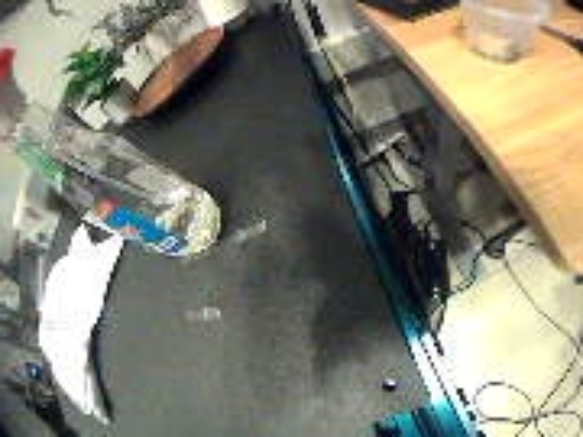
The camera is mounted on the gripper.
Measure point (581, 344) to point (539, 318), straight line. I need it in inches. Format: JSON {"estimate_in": 10.2}
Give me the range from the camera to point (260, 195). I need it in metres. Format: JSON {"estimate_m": 0.255}
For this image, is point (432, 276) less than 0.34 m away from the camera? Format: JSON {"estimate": false}
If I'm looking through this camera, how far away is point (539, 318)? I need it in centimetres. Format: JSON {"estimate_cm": 56.4}
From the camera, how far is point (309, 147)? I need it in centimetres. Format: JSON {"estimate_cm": 24.9}
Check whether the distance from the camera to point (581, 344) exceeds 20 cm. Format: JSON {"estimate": true}
